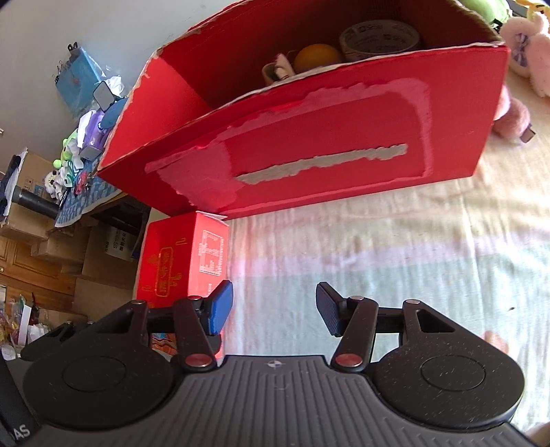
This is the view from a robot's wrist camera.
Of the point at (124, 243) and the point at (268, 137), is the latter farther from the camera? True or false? false
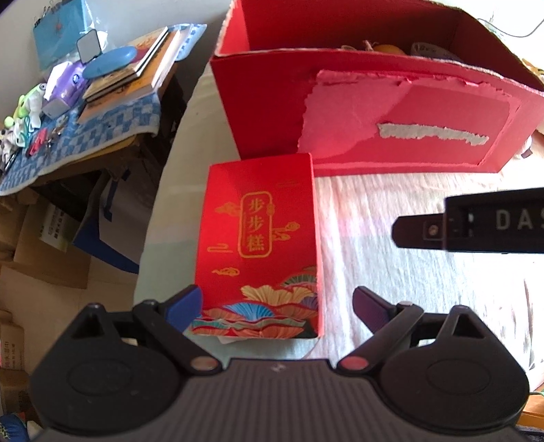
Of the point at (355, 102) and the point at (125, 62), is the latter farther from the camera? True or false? true
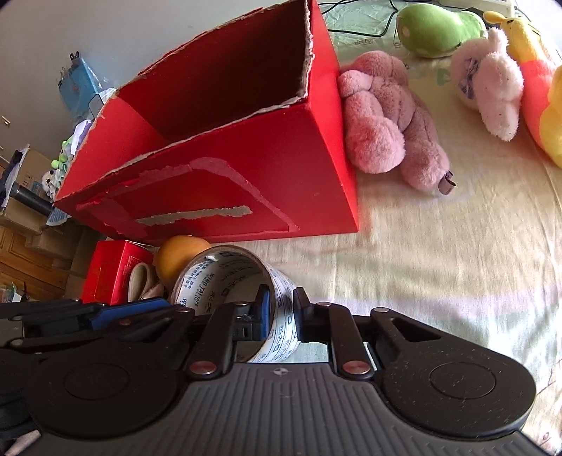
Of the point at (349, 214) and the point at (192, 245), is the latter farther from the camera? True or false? true
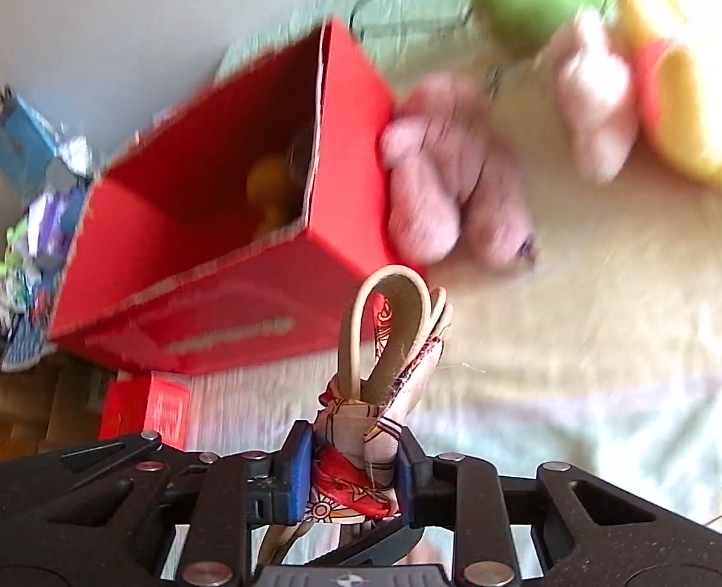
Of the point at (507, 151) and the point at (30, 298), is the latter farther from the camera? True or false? true
